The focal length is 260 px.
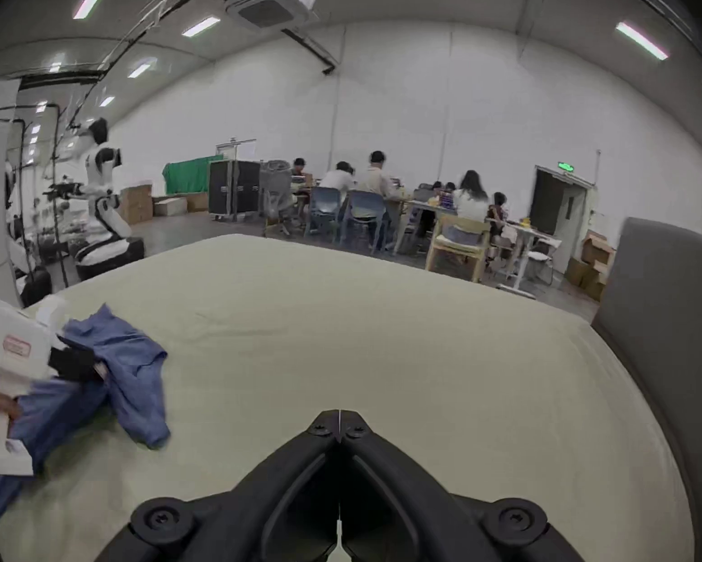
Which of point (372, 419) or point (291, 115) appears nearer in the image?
point (372, 419)

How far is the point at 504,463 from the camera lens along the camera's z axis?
10.54 inches

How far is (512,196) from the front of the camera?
15.385 ft

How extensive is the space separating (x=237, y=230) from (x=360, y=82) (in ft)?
14.707

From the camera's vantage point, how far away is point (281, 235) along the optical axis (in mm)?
3908

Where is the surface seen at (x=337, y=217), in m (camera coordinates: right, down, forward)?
(-0.174, -0.835, 3.348)

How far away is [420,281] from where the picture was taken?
991 mm

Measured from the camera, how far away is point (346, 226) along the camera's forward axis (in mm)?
3282

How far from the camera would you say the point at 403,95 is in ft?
15.741

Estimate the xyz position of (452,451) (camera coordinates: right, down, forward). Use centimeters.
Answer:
(14.8, 23.7, 29.3)

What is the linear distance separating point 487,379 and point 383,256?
2927mm

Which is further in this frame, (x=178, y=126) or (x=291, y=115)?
(x=178, y=126)

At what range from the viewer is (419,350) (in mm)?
536

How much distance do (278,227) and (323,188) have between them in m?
1.317

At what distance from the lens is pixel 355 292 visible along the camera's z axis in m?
0.802

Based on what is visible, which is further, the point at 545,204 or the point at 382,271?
the point at 545,204

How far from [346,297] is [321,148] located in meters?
6.108

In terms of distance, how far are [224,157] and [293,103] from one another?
9.083 feet

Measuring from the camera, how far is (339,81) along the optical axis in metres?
5.126

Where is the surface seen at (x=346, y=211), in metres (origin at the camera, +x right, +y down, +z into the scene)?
(-0.045, -0.845, 3.093)

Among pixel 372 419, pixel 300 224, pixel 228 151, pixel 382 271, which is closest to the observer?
pixel 372 419

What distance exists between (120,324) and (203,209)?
300.67 inches

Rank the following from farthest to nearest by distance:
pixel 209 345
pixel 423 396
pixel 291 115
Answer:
pixel 291 115 → pixel 209 345 → pixel 423 396
